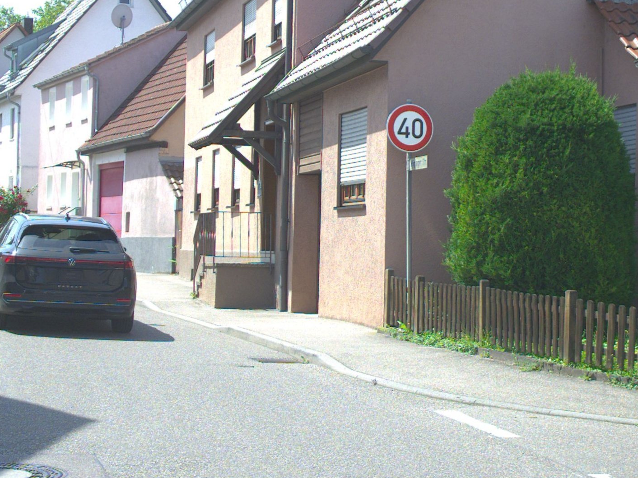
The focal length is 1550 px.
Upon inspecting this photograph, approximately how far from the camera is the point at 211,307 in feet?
83.8

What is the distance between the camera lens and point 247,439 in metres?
10.7

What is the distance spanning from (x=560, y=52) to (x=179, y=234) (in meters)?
20.6

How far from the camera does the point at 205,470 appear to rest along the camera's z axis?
363 inches

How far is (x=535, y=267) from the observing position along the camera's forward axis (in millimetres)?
17376

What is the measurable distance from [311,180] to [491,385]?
33.8 ft

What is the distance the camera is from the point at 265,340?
19.1 metres

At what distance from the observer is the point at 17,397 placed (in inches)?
495

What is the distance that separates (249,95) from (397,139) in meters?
11.1

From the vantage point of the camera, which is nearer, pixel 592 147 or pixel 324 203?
pixel 592 147

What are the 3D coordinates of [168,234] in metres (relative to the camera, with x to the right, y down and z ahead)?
(-3.90, -0.11, 40.15)

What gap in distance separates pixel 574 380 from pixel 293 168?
1106 cm

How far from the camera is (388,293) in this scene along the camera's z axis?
783 inches

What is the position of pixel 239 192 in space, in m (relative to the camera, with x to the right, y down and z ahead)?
(-1.55, -0.91, 30.34)

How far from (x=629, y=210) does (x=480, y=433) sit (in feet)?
21.4

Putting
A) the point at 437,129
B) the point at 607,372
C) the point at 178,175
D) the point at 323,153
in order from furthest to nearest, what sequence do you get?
the point at 178,175
the point at 323,153
the point at 437,129
the point at 607,372

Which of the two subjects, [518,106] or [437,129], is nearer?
[518,106]

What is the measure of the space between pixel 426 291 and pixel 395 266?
0.96m

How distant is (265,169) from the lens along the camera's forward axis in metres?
27.0

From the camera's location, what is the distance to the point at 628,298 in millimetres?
17713

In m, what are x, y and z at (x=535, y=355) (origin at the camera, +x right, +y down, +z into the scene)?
(2.22, 1.18, 15.86)

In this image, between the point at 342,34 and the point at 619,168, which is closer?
the point at 619,168

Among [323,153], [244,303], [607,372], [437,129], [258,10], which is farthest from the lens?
[258,10]
